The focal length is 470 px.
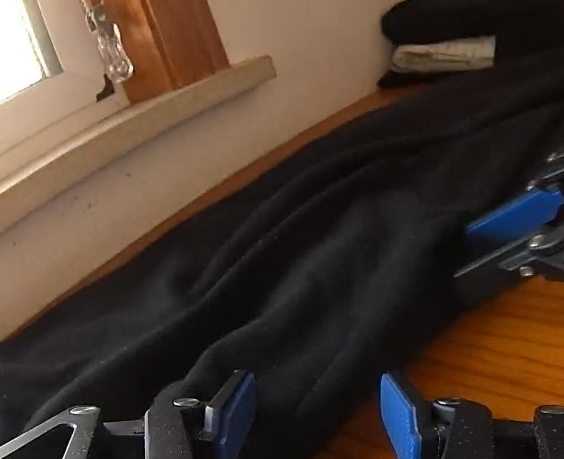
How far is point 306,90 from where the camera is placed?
620 mm

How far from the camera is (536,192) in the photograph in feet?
0.700

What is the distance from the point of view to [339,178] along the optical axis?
34.6 centimetres

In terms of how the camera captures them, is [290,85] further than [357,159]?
Yes

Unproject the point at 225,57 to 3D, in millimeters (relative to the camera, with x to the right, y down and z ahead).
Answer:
(-65, -193, 505)

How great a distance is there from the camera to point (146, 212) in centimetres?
47.5

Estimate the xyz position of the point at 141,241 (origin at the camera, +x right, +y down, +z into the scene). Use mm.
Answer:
(-140, 10, 458)

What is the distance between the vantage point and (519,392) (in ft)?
0.524

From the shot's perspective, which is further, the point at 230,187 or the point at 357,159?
the point at 230,187

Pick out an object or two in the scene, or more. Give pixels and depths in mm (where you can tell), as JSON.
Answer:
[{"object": "window sill", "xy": [61, 153]}, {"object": "wooden table", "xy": [529, 341], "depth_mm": 180}, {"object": "long black garment", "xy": [309, 241]}]

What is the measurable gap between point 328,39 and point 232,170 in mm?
255

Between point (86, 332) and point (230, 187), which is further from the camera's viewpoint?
point (230, 187)

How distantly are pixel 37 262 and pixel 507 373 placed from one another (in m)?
0.391

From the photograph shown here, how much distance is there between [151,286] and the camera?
1.038 ft

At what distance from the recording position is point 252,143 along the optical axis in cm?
56.5

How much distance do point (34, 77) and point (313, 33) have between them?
0.372 meters

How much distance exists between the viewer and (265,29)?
0.560 metres

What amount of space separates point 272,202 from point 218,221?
0.056 metres
